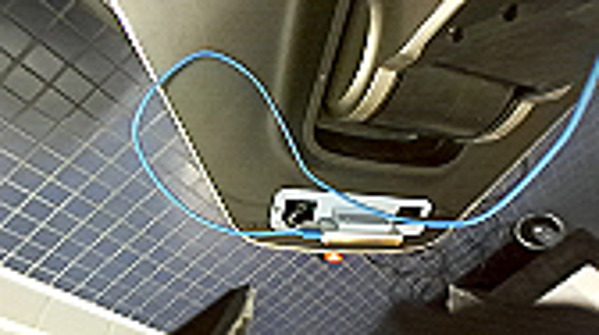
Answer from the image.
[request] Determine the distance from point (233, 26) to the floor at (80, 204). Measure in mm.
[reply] 581 millimetres
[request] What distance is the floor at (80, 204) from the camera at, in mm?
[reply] 679 millimetres
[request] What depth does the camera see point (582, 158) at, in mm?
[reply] 1034 millimetres
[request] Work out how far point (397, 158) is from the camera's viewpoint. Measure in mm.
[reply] 383 millimetres
